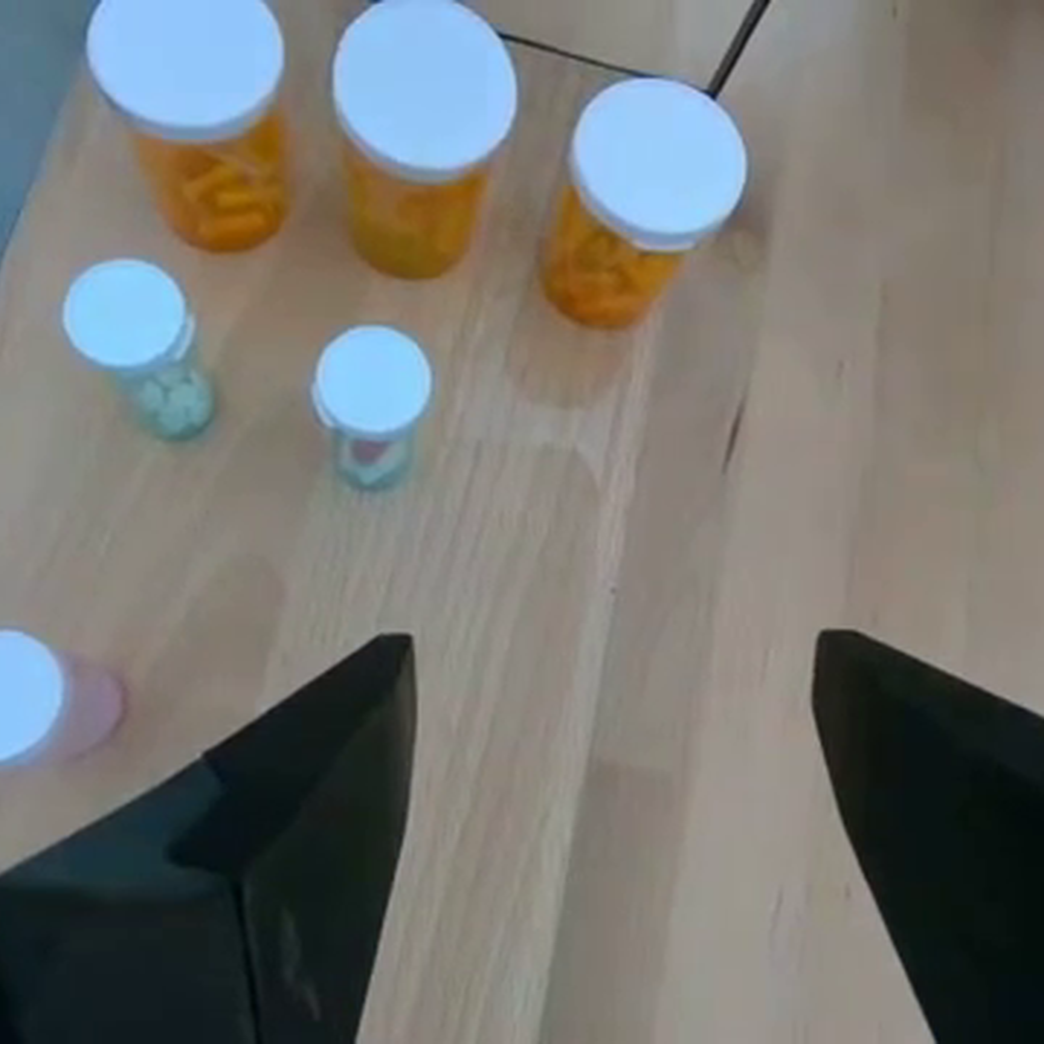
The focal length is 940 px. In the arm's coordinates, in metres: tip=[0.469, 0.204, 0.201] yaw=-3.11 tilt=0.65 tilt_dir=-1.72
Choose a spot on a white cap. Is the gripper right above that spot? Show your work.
White cap: at (181, 53)
Going straight down, the gripper lands at: (497, 740)
Gap right in the image ≈ -0.085 m
Gap up in the image ≈ 0.156 m
Image right, in the arm's axes = (cos(yaw), sin(yaw)) = (cos(-3.11), sin(-3.11)) = (-1.000, -0.032)
Image up, in the arm's axes = (-sin(yaw), cos(yaw)) = (0.032, -1.000)
Move = gap right × image right + gap up × image up = -0.085 × (-1.000, -0.032) + 0.156 × (0.032, -1.000) = (0.090, -0.153) m
Goal = tip + move = (0.469, 0.204) + (0.090, -0.153) = (0.559, 0.051) m
Distance to move = √(0.090² + (-0.153)²) = 0.178 m
Lined up (within 0.02 m)? 0.178 ≥ 0.02, so no
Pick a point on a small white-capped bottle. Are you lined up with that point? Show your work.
Small white-capped bottle: at (131, 329)
Going straight down, the gripper lands at: (497, 740)
Gap right in the image ≈ -0.090 m
Gap up in the image ≈ 0.087 m
Image right, in the arm's axes = (cos(yaw), sin(yaw)) = (cos(-3.11), sin(-3.11)) = (-1.000, -0.032)
Image up, in the arm's axes = (-sin(yaw), cos(yaw)) = (0.032, -1.000)
Move = gap right × image right + gap up × image up = -0.090 × (-1.000, -0.032) + 0.087 × (0.032, -1.000) = (0.093, -0.084) m
Goal = tip + move = (0.469, 0.204) + (0.093, -0.084) = (0.562, 0.120) m
Distance to move = √(0.093² + (-0.084)²) = 0.125 m
Lined up (within 0.02 m)? 0.125 ≥ 0.02, so no
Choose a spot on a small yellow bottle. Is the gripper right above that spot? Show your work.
Small yellow bottle: at (427, 88)
Going straight down, the gripper lands at: (497, 740)
Gap right in the image ≈ -0.026 m
Gap up in the image ≈ 0.152 m
Image right, in the arm's axes = (cos(yaw), sin(yaw)) = (cos(-3.11), sin(-3.11)) = (-1.000, -0.032)
Image up, in the arm's axes = (-sin(yaw), cos(yaw)) = (0.032, -1.000)
Move = gap right × image right + gap up × image up = -0.026 × (-1.000, -0.032) + 0.152 × (0.032, -1.000) = (0.031, -0.151) m
Goal = tip + move = (0.469, 0.204) + (0.031, -0.151) = (0.500, 0.053) m
Distance to move = √(0.031² + (-0.151)²) = 0.154 m
Lined up (within 0.02 m)? 0.154 ≥ 0.02, so no
